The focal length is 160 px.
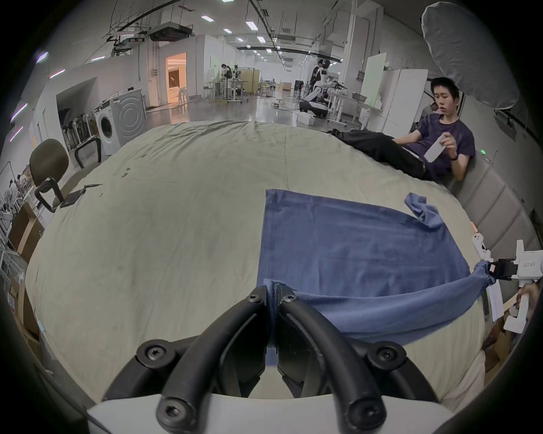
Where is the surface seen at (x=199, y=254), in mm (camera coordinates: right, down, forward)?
(-115, 58, 234)

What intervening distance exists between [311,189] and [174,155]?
1.493 feet

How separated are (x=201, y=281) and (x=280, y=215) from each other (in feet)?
0.596

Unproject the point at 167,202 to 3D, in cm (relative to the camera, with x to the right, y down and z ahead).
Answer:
(-23.0, -3.4, 30.6)

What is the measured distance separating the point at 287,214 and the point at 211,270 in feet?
0.559

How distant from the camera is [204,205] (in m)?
0.306

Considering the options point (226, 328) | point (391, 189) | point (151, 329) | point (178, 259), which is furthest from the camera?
point (391, 189)

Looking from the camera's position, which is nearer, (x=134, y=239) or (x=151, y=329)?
(x=151, y=329)

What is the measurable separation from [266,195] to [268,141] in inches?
12.55

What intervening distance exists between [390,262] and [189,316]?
13.69 inches

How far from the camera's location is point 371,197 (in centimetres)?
38.5

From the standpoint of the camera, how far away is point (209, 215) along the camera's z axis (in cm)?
29.0

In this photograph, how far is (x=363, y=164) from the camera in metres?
0.526

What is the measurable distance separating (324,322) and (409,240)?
372 mm

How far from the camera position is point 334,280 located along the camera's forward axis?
22.3 cm

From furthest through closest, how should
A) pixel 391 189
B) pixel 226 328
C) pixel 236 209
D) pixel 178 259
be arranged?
1. pixel 391 189
2. pixel 236 209
3. pixel 178 259
4. pixel 226 328

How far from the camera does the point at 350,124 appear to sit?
3181 millimetres

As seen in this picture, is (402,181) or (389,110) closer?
(402,181)

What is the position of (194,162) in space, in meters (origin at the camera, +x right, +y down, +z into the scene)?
(-0.228, -0.163, 0.422)

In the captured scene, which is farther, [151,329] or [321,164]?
[321,164]

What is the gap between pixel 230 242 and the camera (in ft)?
0.836

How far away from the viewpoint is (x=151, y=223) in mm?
264

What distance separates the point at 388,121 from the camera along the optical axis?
2.300 m
